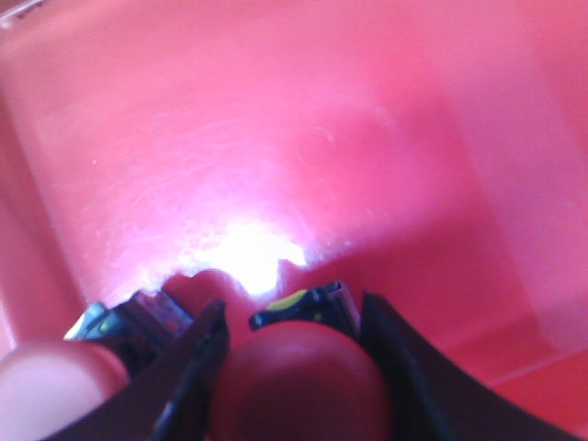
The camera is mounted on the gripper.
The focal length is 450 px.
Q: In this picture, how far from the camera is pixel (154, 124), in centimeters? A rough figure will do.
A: around 19 centimeters
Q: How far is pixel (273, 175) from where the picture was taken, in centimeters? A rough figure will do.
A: around 18 centimeters
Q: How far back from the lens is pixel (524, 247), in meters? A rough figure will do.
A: around 0.17 meters
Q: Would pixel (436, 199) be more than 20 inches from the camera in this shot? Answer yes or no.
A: no
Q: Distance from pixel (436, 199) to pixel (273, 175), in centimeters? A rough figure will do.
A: around 6 centimeters
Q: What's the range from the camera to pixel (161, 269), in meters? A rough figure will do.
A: around 0.18 meters
